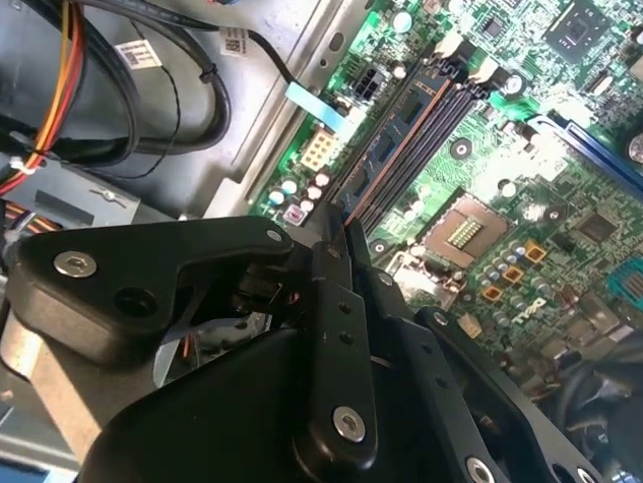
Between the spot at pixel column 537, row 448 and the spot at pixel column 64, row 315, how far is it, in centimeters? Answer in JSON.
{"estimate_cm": 9.1}
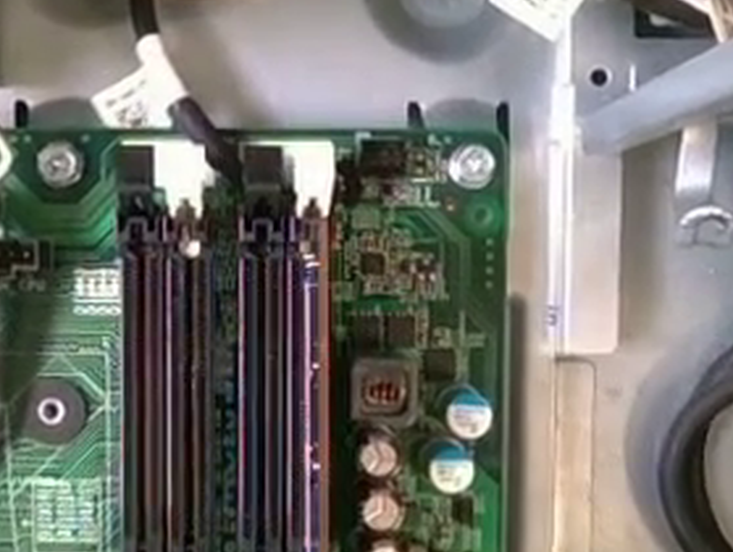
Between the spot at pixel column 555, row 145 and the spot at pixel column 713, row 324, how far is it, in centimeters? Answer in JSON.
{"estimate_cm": 4.7}
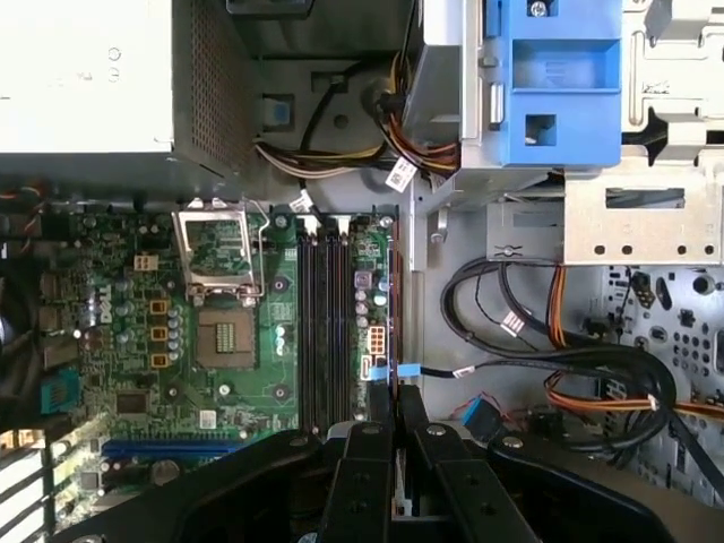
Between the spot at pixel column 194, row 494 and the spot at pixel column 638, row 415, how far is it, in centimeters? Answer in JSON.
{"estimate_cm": 26.0}
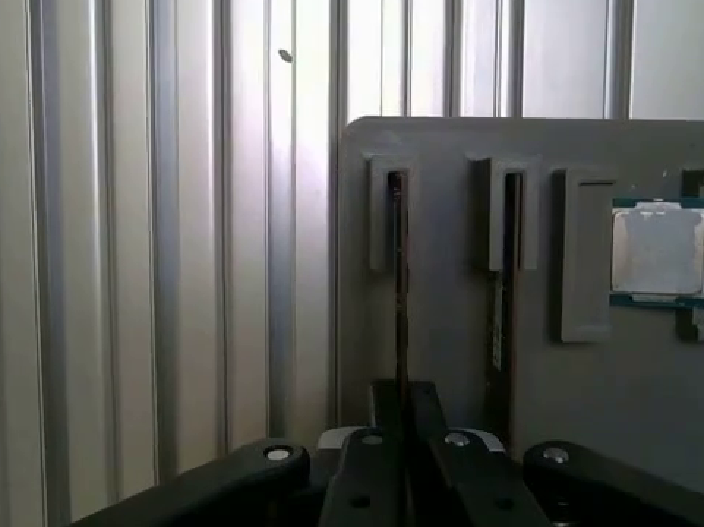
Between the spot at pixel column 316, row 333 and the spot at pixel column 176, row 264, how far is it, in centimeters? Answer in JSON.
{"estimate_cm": 5.5}
